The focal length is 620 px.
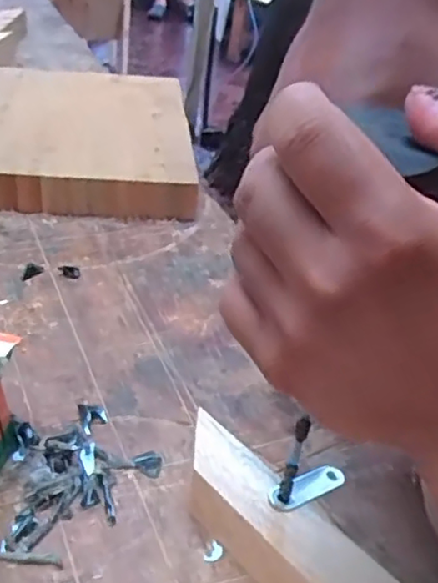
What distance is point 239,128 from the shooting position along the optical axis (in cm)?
267.1

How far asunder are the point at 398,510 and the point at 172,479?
140mm

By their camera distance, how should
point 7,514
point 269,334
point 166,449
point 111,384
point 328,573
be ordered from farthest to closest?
point 111,384 > point 166,449 > point 7,514 > point 328,573 > point 269,334

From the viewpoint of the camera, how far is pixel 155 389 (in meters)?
0.451

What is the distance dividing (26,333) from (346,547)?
0.294m

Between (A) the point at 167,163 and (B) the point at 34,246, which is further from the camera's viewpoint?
(A) the point at 167,163

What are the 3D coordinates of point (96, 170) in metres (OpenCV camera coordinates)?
(-0.125, -0.120, 0.636)

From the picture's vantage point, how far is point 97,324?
0.511m

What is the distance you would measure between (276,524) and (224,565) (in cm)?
4.6

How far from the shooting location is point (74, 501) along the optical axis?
356 millimetres

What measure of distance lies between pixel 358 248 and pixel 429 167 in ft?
0.129

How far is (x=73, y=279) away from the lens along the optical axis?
0.552 m

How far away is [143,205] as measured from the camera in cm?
65.4

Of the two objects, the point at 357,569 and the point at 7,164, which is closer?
the point at 357,569

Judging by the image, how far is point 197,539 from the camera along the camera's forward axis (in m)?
0.350

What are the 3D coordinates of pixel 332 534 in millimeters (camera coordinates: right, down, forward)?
(60, 128, 322)

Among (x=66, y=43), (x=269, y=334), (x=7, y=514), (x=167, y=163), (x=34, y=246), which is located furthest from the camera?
(x=66, y=43)

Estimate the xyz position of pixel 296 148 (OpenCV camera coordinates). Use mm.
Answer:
(23, -42, 199)

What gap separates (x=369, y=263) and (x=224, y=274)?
40.4cm

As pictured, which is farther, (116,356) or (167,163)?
(167,163)

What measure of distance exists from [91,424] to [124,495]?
6.3 cm

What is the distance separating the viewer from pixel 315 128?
19.8cm

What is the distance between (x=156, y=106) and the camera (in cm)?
79.7
